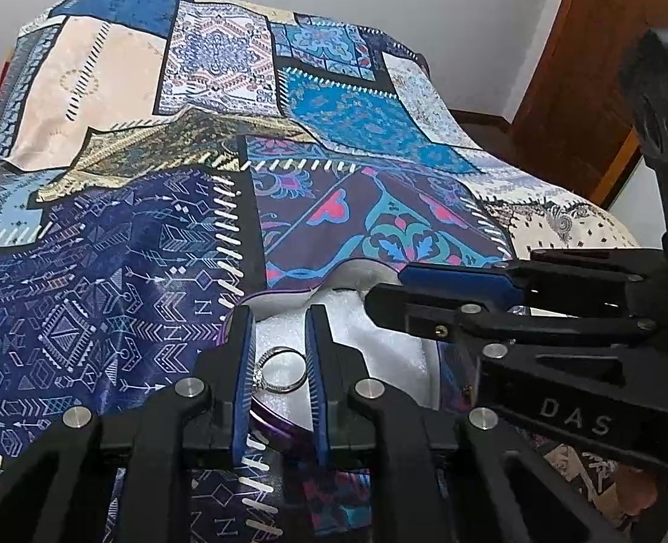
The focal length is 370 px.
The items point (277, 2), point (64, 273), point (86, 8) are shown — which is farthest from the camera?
point (277, 2)

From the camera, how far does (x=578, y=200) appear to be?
38.7cm

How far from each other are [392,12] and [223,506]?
5.499 ft

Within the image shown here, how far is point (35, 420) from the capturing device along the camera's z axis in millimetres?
123

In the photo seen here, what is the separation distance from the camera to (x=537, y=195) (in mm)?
360

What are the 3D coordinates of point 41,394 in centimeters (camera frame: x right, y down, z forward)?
(-13.2, 6.4, 12.7)

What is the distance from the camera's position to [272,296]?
16.2cm

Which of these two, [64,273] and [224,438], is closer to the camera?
[224,438]

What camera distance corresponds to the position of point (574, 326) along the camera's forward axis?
0.087 metres

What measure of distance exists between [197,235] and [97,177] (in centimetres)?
11.4

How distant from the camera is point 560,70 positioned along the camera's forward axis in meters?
1.545

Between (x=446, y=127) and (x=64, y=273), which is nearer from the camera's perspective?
(x=64, y=273)

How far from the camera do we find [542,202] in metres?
0.357

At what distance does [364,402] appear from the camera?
0.256ft

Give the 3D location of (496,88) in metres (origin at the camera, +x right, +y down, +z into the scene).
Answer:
(1.006, -1.031, 1.853)

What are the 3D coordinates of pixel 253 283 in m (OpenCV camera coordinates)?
(-0.042, 0.006, 0.189)

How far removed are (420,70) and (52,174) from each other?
690 mm

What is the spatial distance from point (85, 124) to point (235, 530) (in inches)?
15.77

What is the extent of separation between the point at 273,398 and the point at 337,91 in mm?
516

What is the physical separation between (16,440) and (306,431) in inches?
5.69

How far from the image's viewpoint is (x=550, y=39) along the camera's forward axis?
1.532 meters

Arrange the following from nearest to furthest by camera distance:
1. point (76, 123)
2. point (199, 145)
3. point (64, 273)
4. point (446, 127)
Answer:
point (64, 273) < point (199, 145) < point (76, 123) < point (446, 127)
